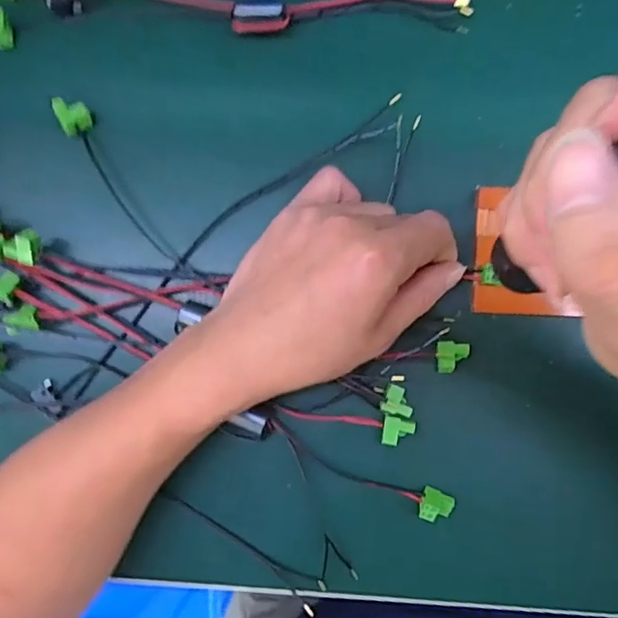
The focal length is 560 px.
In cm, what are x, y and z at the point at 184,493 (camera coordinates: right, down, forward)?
(-7.3, 11.0, 33.6)

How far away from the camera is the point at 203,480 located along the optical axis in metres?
0.341

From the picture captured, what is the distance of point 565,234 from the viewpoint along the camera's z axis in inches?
5.41

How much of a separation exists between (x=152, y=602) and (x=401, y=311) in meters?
0.857

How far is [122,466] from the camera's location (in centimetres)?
28.2

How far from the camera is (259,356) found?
0.886ft

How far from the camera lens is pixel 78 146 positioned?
356 millimetres

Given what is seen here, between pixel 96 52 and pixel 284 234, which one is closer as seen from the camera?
pixel 284 234

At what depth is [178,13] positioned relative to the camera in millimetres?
354

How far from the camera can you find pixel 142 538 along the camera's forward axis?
1.089 ft

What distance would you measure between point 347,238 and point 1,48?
0.846 ft

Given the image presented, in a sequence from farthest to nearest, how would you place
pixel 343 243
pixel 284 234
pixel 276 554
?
pixel 276 554 → pixel 284 234 → pixel 343 243

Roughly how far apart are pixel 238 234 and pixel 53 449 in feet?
0.510

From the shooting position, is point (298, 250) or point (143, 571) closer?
point (298, 250)

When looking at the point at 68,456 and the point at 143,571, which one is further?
the point at 143,571

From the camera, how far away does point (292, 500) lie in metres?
0.339

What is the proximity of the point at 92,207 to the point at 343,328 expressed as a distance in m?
0.190

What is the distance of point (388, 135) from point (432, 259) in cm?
8.4

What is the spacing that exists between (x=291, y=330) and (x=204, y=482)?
132mm

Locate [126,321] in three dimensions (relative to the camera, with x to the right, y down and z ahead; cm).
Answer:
(-11.1, 0.8, 35.2)

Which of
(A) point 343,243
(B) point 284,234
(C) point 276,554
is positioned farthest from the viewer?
(C) point 276,554

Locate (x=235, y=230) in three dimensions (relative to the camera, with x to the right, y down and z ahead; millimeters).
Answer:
(-44, -47, 349)

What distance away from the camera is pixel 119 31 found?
35.7 centimetres
